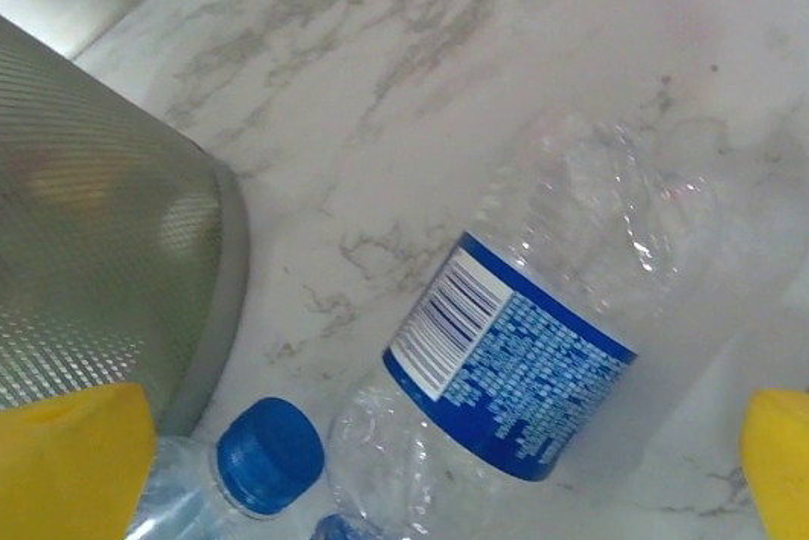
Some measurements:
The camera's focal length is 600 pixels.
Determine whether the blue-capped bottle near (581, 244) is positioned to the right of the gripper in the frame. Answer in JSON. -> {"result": true}
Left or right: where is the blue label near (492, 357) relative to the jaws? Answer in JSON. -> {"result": "right"}
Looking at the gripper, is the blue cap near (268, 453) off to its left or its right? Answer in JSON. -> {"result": "left"}
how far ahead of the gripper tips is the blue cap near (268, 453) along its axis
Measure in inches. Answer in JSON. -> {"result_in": 2.4}
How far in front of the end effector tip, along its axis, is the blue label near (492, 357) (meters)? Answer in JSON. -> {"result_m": 0.043}
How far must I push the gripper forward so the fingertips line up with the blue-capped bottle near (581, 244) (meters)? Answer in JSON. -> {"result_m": 0.058}
